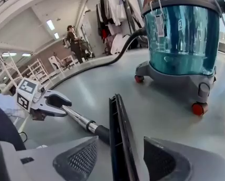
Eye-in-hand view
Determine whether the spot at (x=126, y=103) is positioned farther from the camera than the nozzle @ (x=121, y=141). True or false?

true

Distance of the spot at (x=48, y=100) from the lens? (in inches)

approximately 10.9 inches

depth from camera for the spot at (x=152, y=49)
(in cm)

approximately 27.0 centimeters

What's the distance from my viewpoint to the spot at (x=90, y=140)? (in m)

approximately 0.074 meters

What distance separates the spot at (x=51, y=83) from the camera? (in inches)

approximately 62.9 inches

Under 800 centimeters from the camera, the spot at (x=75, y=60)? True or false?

true

